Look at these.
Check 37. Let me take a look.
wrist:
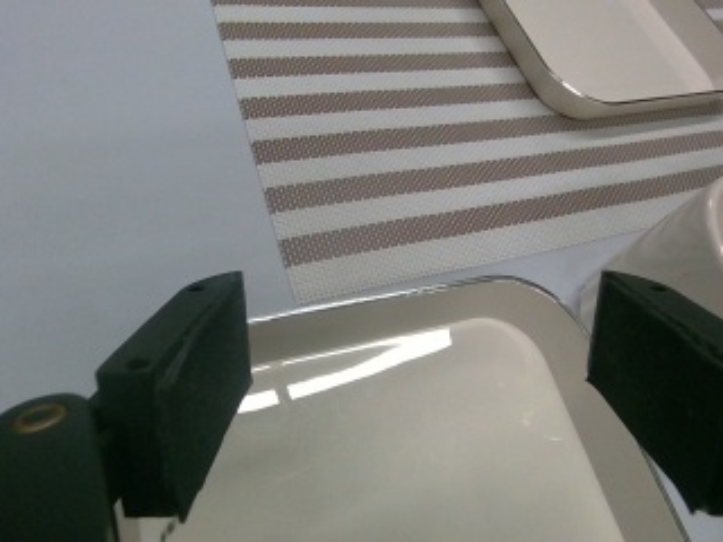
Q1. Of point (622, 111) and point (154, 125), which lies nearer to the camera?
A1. point (154, 125)

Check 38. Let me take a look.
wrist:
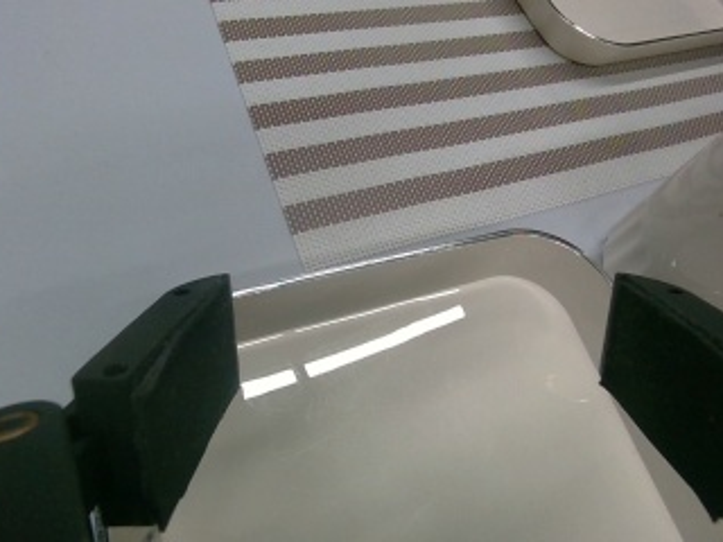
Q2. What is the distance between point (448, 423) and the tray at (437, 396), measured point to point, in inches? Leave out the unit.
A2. 0.3

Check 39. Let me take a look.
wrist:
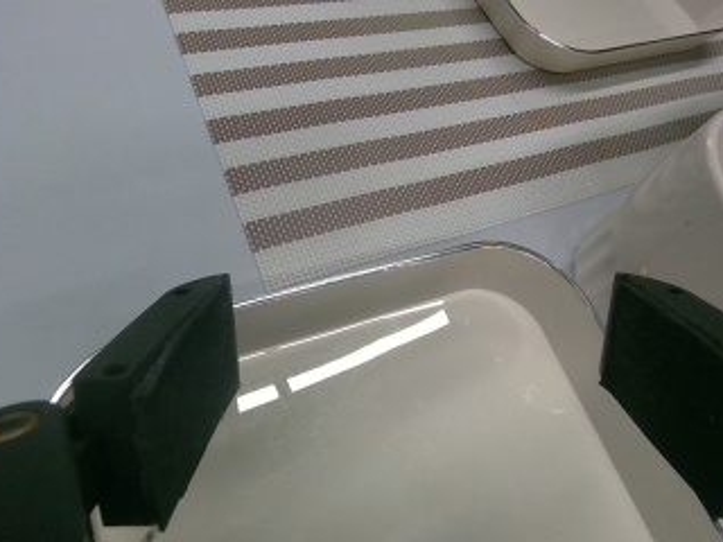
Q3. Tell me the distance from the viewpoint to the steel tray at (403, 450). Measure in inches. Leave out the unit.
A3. 5.5

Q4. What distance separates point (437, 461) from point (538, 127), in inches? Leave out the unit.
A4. 5.9

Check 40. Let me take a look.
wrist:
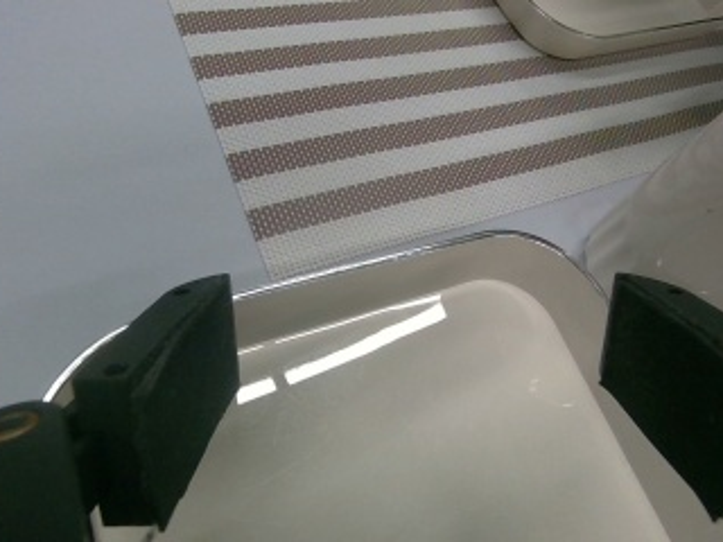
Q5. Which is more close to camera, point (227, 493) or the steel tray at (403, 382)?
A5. point (227, 493)

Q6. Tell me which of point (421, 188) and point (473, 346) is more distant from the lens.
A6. point (421, 188)

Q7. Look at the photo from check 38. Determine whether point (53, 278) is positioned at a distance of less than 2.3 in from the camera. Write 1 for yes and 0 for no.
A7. 0

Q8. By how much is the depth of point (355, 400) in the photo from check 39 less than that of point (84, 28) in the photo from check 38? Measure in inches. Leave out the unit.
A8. 1.6

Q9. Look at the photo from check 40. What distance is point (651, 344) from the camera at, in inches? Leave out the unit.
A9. 3.3

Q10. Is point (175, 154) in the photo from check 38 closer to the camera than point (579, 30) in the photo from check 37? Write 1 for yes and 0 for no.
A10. 1

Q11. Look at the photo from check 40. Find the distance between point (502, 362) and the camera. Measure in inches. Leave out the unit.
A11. 6.0

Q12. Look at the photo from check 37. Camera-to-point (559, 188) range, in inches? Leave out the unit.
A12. 8.8

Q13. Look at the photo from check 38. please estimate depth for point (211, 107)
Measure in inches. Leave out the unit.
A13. 7.1

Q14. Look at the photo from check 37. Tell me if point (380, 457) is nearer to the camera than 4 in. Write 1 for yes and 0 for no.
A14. 0

